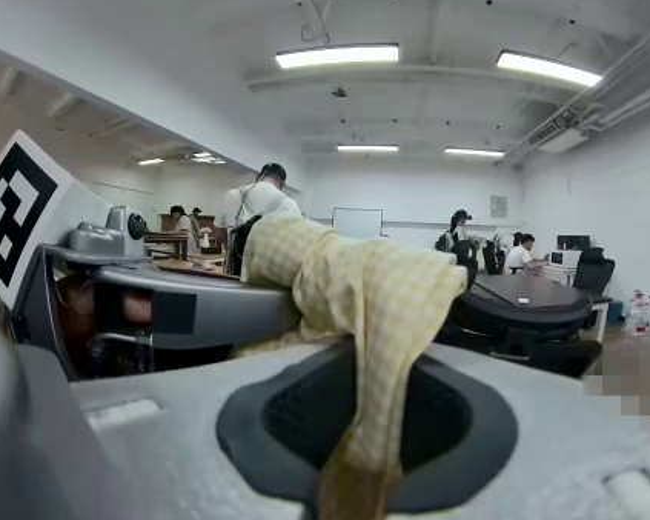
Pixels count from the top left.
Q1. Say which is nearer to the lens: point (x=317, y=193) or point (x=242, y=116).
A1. Point (x=242, y=116).

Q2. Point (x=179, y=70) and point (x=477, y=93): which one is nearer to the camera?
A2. Point (x=179, y=70).

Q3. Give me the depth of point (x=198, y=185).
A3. Roughly 21.9ft.

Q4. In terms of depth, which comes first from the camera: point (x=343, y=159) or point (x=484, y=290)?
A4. Point (x=484, y=290).

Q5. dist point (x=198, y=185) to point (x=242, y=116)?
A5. Roughly 13.0ft.

